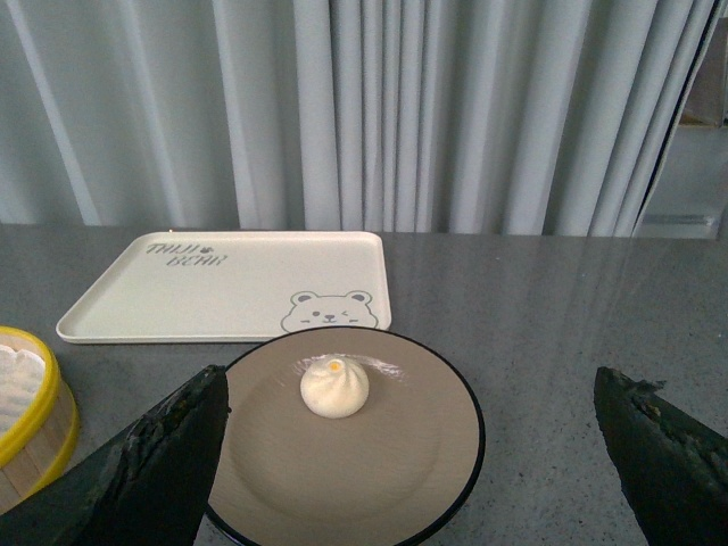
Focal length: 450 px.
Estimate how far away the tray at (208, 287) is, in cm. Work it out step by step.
True size ≈ 38.1 cm
Edge pixels: (89, 288), (385, 285)
Apparent size = √((385 − 89)² + (288 − 285)²) = 296 px
Distance = focal length × true size ÷ apparent size = 450 × 38.1 ÷ 296 = 57.9 cm
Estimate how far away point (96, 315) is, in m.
0.538
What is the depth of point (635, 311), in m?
0.563
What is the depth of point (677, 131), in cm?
66.4
